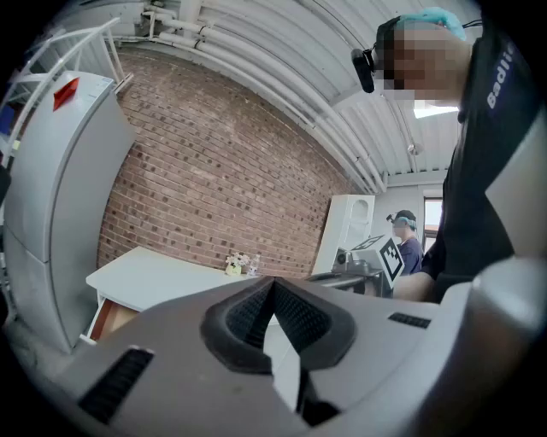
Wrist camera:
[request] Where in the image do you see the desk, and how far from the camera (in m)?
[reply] 162,274, 0.57 m
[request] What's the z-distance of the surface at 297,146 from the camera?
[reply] Approximately 1.42 m
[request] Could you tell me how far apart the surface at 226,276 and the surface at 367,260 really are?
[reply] Approximately 1.04 m
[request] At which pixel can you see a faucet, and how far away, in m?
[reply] The camera can't see the faucet from here.
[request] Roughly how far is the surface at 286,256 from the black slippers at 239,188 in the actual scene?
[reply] I can't spot any black slippers.
